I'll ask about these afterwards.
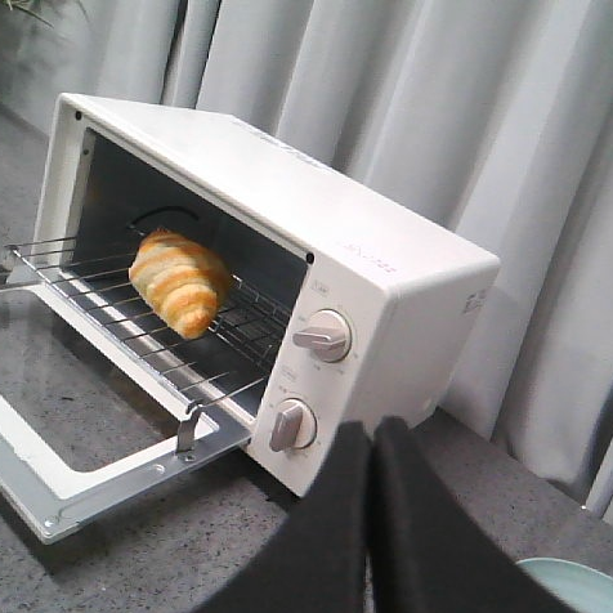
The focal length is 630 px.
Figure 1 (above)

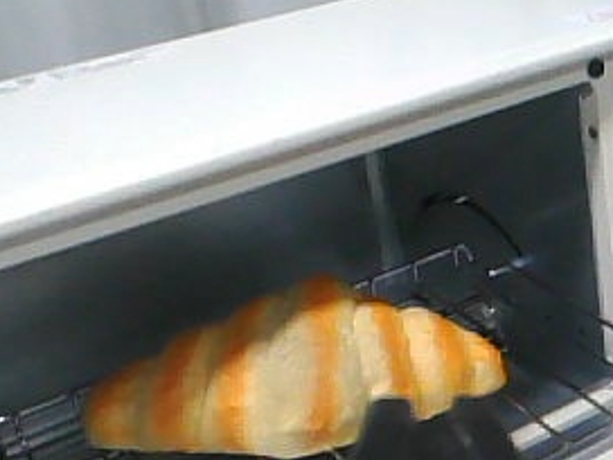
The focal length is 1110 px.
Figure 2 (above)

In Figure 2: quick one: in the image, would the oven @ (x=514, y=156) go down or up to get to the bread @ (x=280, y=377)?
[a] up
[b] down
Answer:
b
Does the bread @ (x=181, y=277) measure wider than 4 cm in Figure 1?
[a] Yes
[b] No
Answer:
a
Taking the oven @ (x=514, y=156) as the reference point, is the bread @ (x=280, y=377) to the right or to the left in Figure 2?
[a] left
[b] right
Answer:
a
